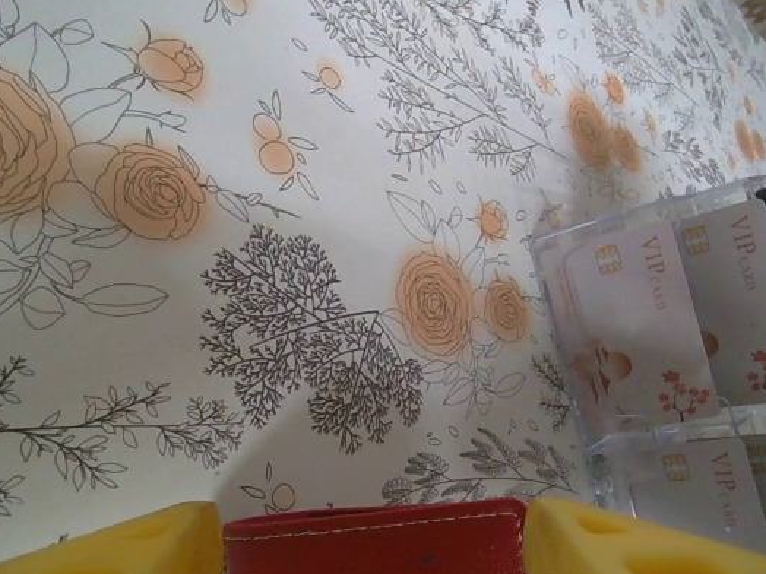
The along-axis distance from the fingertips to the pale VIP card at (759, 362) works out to 137 millimetres.
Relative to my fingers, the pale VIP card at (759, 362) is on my right.
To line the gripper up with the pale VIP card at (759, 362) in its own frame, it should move 165 millimetres right and 50 millimetres down.
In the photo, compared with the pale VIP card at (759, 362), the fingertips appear lower.
